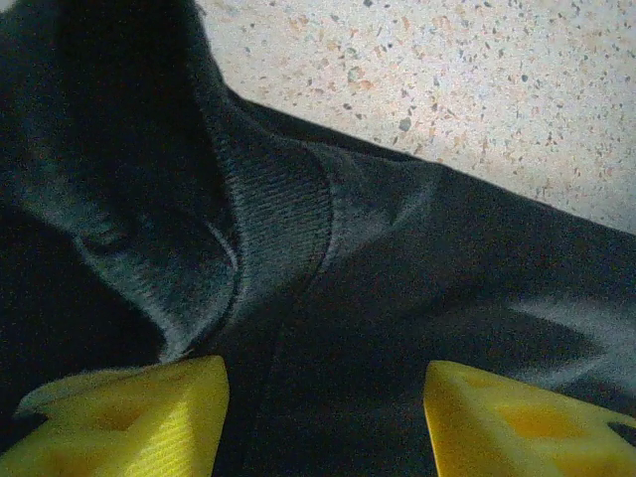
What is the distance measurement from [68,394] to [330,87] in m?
0.100

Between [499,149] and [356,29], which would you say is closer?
[356,29]

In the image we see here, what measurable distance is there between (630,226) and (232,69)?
203 millimetres

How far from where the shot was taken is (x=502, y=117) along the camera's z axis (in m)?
0.147

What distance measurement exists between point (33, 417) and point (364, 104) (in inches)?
4.33

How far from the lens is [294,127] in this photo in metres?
0.111

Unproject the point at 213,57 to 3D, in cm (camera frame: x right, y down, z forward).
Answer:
(-2.7, -4.7, 10.0)

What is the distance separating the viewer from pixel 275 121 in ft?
0.356

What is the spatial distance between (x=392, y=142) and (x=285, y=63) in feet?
0.137

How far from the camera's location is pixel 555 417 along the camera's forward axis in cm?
6.6

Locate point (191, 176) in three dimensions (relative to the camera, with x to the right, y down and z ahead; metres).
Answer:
(-0.027, -0.013, 0.083)

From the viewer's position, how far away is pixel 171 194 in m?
0.083

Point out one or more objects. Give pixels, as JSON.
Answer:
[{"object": "ribbed collar", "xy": [273, 213]}]

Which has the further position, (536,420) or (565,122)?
(565,122)

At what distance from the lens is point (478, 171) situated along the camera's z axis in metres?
0.144

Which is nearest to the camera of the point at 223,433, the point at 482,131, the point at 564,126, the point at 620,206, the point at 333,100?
the point at 223,433

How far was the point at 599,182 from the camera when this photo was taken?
0.177 m

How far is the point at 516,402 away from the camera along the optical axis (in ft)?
0.225
